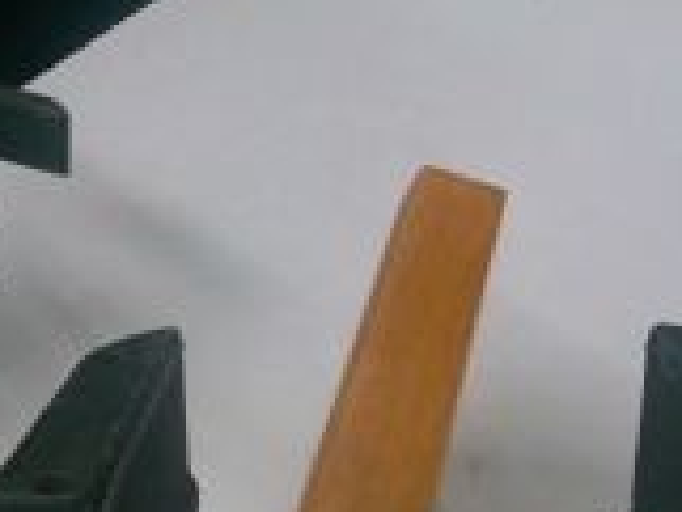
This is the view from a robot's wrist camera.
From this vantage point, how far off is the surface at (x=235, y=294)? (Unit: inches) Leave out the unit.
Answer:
14.0
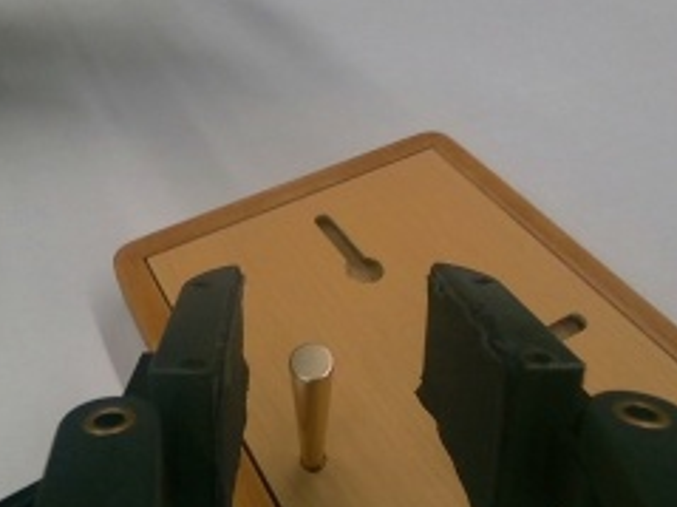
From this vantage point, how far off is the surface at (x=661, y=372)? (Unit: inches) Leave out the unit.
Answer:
6.9
